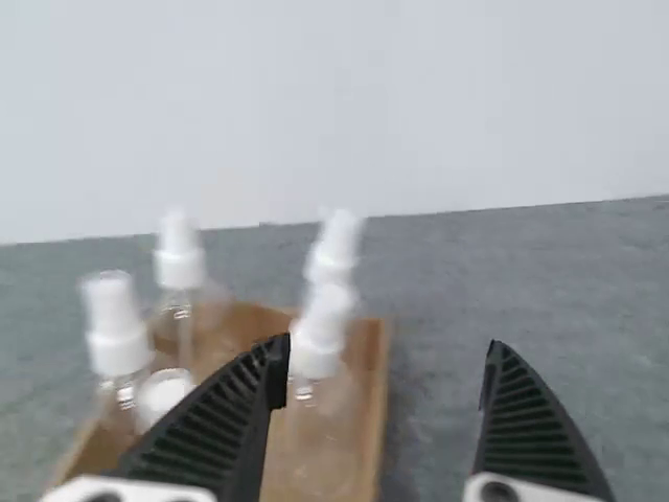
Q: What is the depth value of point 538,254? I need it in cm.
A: It's about 42.7 cm away.
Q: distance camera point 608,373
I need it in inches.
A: Roughly 12.9 in.
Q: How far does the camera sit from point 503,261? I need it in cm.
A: 42.4 cm, roughly.
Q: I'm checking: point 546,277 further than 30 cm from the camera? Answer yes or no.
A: yes
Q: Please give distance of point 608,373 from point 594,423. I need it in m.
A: roughly 0.044 m
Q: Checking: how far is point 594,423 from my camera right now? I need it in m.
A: Roughly 0.301 m.
